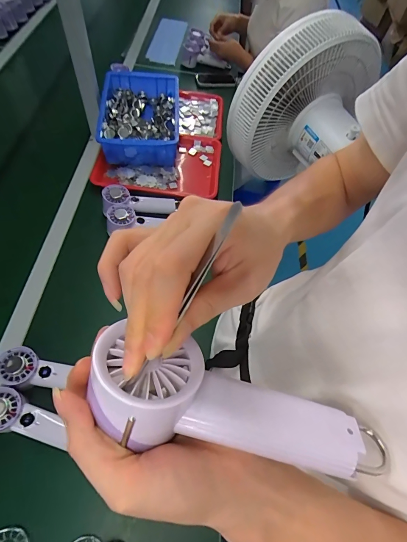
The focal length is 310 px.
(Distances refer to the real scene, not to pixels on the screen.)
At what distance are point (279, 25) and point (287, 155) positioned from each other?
58.6cm

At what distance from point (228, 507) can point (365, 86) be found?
2.502 feet

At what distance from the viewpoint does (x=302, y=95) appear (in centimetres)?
59.0

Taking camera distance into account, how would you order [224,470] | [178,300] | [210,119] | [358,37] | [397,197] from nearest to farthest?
[178,300], [224,470], [397,197], [358,37], [210,119]

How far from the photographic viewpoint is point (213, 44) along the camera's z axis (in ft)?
3.903

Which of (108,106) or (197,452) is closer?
(197,452)

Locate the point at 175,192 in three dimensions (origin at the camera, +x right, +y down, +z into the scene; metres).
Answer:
(-0.075, -0.215, 0.837)

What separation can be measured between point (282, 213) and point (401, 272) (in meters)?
0.090

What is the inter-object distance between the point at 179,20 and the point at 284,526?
2169 mm

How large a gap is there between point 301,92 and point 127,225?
0.443 m

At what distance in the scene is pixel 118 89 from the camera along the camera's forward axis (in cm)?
91.0

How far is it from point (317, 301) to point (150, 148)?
0.673 metres

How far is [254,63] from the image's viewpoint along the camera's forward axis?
56.1 cm

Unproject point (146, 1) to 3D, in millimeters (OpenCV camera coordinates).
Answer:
(-279, -1309, 1494)

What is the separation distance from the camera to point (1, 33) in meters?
1.109

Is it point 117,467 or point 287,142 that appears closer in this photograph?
point 117,467

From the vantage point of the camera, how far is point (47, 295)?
2.341 feet

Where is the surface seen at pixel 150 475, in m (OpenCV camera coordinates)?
(-0.027, 0.104, 0.156)

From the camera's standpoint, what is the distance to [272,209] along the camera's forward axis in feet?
0.777

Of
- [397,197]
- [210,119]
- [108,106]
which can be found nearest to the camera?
[397,197]

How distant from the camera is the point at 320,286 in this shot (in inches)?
10.75

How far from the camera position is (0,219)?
1471 millimetres

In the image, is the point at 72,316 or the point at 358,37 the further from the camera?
the point at 72,316
